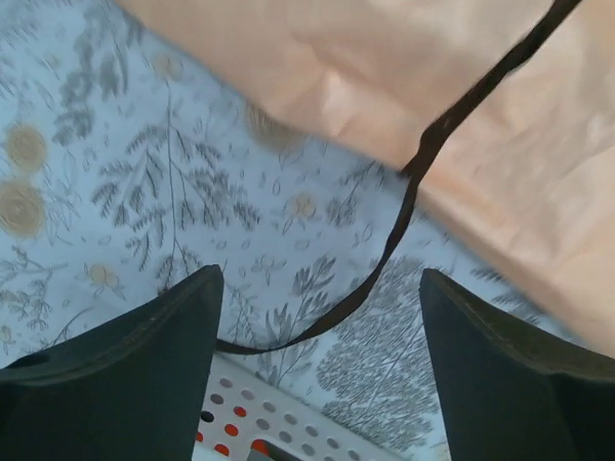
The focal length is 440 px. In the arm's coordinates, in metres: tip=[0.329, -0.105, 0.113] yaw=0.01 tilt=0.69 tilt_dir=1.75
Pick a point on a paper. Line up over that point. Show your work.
Paper: at (595, 178)
Going straight down, the gripper lands at: (351, 217)
Error right in the picture ≈ 0.103 m
Error up in the picture ≈ 0.029 m
Picture right, in the arm's axes = (cos(yaw), sin(yaw)) = (cos(0.01), sin(0.01)) = (1.000, 0.010)
Picture up, in the arm's axes = (-sin(yaw), cos(yaw)) = (-0.010, 1.000)
Move = error right × picture right + error up × picture up = 0.103 × (1.000, 0.010) + 0.029 × (-0.010, 1.000) = (0.103, 0.030) m
New position = tip + move = (0.329, -0.105) + (0.103, 0.030) = (0.432, -0.075) m
Distance to move = √(0.103² + 0.030²) = 0.107 m
Lined up to begin with (within 0.02 m)? 0.107 ≥ 0.02, so no
